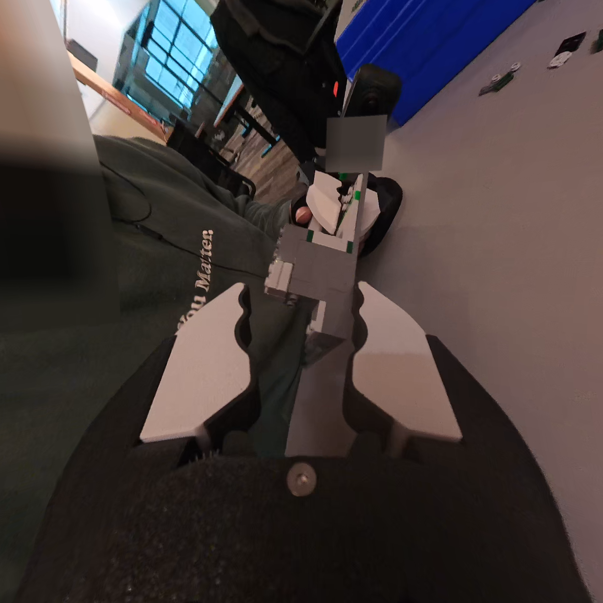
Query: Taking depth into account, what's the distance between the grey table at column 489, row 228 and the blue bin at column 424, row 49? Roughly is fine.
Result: About 26 cm.
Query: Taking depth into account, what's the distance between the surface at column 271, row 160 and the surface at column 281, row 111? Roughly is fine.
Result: About 236 cm.
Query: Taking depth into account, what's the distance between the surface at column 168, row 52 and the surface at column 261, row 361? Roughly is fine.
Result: About 668 cm.
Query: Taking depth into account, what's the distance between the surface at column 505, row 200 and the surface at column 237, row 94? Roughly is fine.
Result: About 356 cm.
